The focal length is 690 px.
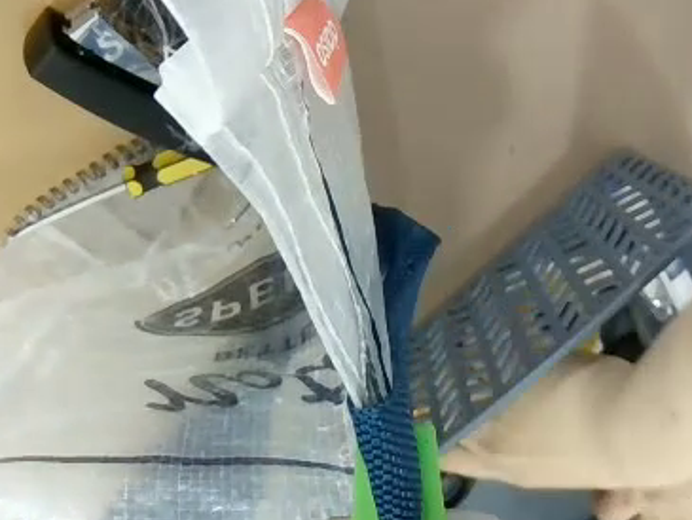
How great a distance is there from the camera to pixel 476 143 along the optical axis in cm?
35.1

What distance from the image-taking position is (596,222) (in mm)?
316

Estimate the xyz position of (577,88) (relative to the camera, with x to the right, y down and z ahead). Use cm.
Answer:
(12.1, -9.1, 33.9)

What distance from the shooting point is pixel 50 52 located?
0.217m

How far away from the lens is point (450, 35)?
33.0 cm

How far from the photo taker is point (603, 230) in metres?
0.307

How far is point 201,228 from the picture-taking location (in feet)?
0.968

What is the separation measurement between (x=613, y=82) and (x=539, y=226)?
3.46 inches

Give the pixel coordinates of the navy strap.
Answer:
(387, 467)

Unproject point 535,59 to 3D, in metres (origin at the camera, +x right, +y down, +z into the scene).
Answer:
(0.097, -0.103, 0.334)

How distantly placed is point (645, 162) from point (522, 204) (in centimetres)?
7.2

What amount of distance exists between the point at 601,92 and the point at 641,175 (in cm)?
5.3

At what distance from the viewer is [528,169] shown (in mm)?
356

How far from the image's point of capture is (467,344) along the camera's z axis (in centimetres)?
32.6

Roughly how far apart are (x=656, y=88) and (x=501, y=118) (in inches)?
3.52
